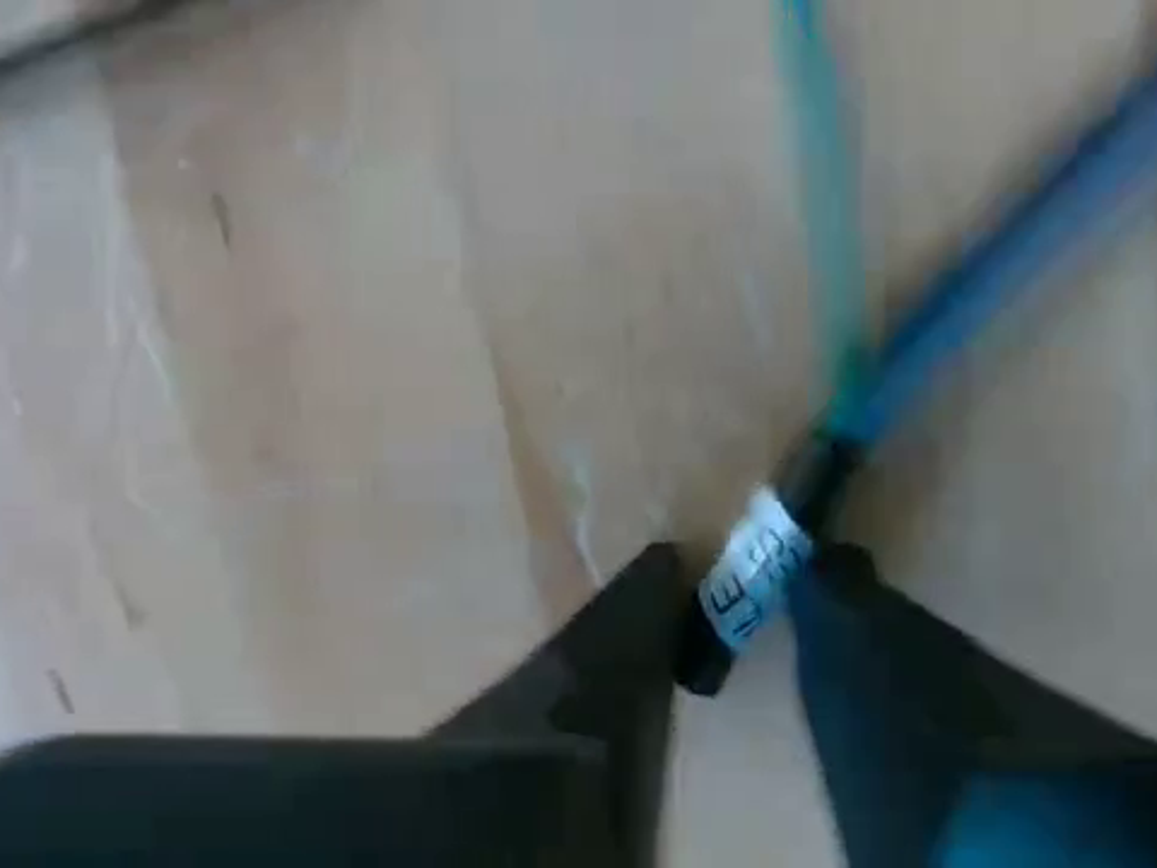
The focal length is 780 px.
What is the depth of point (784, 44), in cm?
8.2
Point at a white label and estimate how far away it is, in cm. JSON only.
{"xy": [767, 550], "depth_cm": 9.2}
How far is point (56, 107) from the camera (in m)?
0.084
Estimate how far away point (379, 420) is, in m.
0.091
